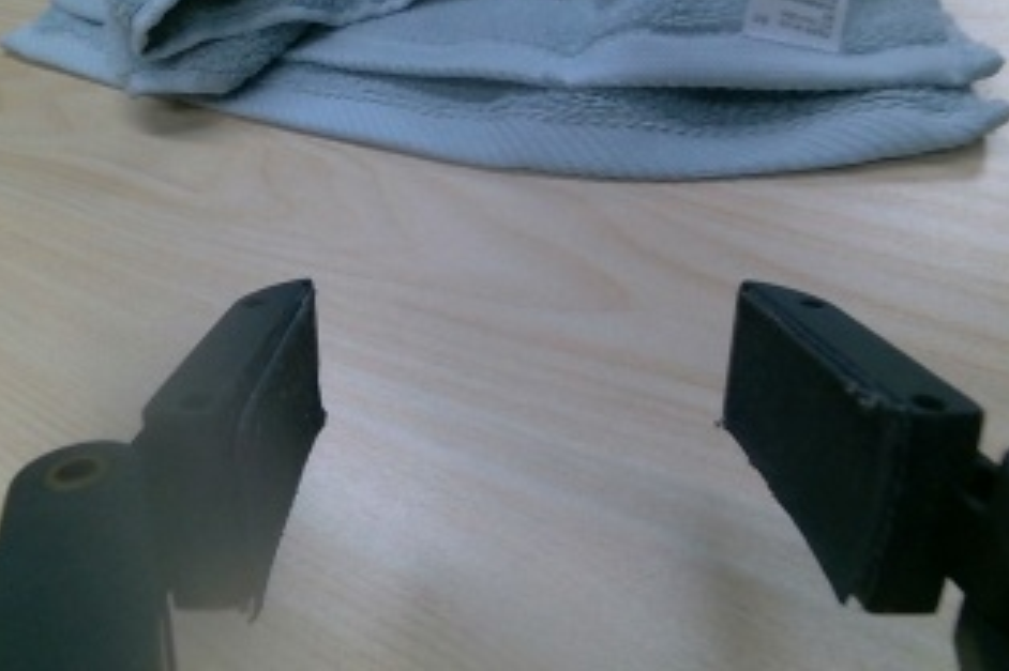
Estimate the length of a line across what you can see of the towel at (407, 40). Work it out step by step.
Real size ≈ 33.8 cm
Opposite edges: (4, 40), (972, 40)
Apparent size = 972 - 4 = 968 px
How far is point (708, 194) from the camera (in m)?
0.174
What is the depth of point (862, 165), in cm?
17.0
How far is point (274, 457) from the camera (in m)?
0.079
